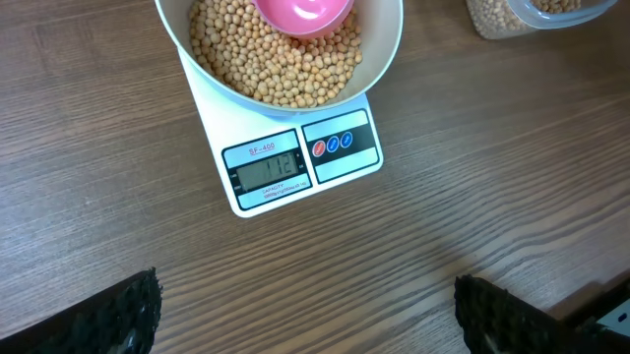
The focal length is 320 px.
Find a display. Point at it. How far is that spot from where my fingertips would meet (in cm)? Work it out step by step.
Where the fingertips would meet: pixel (313, 290), depth ≈ 9.5 cm
Display: pixel (274, 168), depth ≈ 28.1 cm
Forward = object depth − fingertip depth = 28.1 − 9.5 = 18.6 cm
Right of the fingertips ≈ -3.6 cm
Down from the fingertips ≈ -4.2 cm
Straight-line distance = √(forward² + right² + down²) = √(18.6² + (-3.6)² + (-4.2)²) = 19.4 cm
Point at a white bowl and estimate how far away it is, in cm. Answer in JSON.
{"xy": [379, 14], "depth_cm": 24.8}
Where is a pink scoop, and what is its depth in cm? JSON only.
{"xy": [305, 19], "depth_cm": 25.0}
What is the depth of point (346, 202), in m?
0.32
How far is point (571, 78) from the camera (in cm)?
42.3
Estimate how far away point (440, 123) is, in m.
0.36
